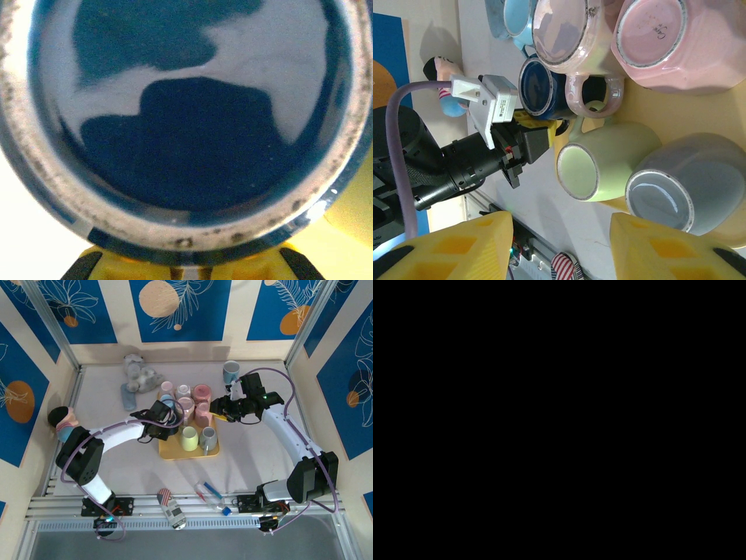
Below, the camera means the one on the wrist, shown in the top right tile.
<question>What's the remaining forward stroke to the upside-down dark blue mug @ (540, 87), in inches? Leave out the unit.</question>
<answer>8.2</answer>
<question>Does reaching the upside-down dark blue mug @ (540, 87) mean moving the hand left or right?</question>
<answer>left</answer>
